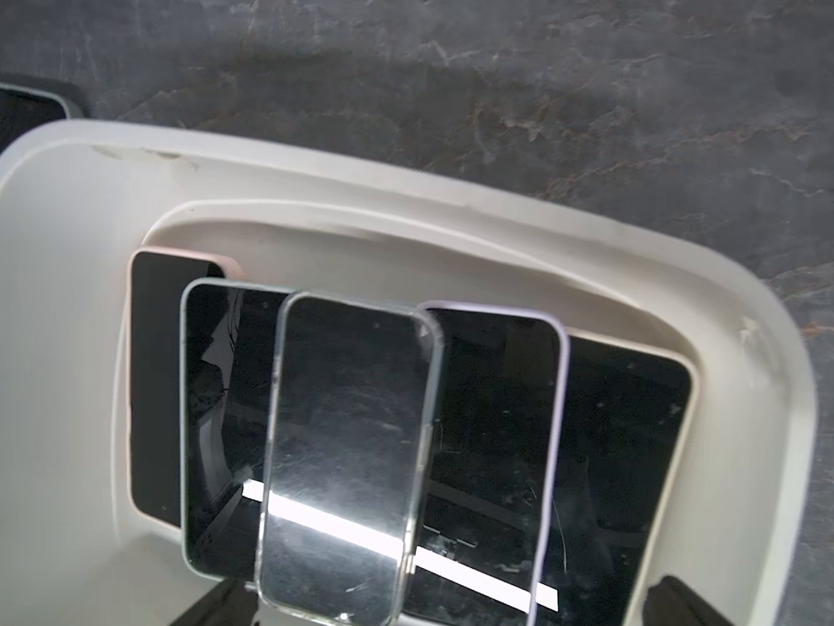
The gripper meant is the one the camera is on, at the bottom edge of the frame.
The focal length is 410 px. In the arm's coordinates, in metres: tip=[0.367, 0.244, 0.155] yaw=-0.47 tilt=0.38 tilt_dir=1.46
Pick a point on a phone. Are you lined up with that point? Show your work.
Phone: pixel (164, 270)
Where the gripper would land: (482, 457)
Error right in the image ≈ -0.174 m
Error up in the image ≈ 0.083 m
Image right, in the arm's axes = (cos(yaw), sin(yaw)) = (cos(-0.47), sin(-0.47)) = (0.892, -0.453)
Image up, in the arm's axes = (-sin(yaw), cos(yaw)) = (0.453, 0.892)
Move = error right × image right + error up × image up = -0.174 × (0.892, -0.453) + 0.083 × (0.453, 0.892) = (-0.118, 0.153) m
Target = tip + move = (0.367, 0.244) + (-0.118, 0.153) = (0.249, 0.397) m
Length of the move = √((-0.118)² + 0.153²) = 0.193 m
Lined up (within 0.02 m)? 0.193 ≥ 0.02, so no
